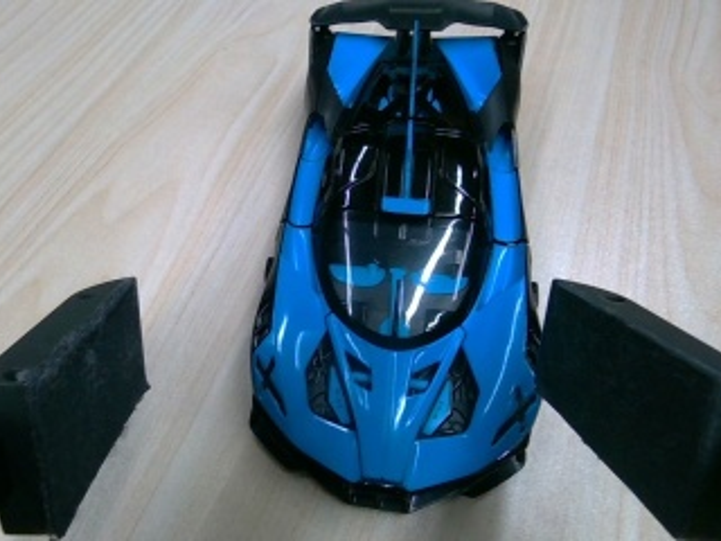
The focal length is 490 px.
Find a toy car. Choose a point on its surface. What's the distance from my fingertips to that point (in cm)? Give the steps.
Where the fingertips would meet: pixel (339, 303), depth ≈ 11.4 cm
Toy car: pixel (395, 406), depth ≈ 11.0 cm
Forward = object depth - fingertip depth = 11.0 - 11.4 = -0.4 cm
Right of the fingertips ≈ 1.2 cm
Down from the fingertips ≈ 2.3 cm
Distance = √(forward² + right² + down²) = √((-0.4)² + 1.2² + 2.3²) = 2.6 cm
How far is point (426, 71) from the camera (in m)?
0.136
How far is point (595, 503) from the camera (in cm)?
11.4
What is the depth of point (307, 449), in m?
0.115
